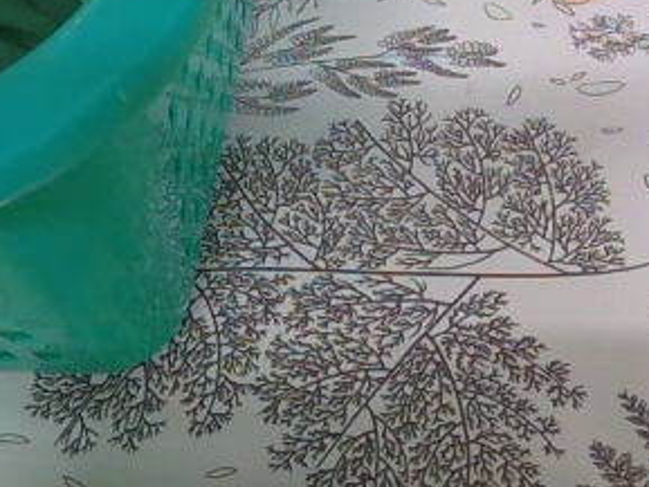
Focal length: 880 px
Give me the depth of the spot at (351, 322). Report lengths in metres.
0.186m
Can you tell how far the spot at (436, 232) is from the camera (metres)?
0.196m
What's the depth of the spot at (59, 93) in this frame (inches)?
3.3in
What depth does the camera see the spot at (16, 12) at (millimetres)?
212mm
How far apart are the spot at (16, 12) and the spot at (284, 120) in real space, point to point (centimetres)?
7.1cm
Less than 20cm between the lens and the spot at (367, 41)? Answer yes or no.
no
